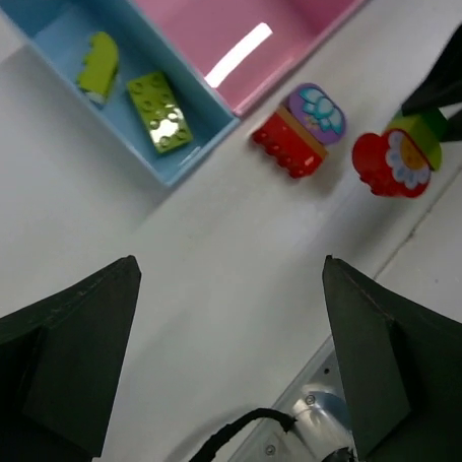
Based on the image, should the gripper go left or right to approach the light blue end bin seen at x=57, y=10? left
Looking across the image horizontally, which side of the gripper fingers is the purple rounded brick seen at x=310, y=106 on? right
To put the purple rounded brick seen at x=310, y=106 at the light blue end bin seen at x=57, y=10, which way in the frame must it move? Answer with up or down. up
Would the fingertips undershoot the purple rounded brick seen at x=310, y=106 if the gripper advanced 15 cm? yep
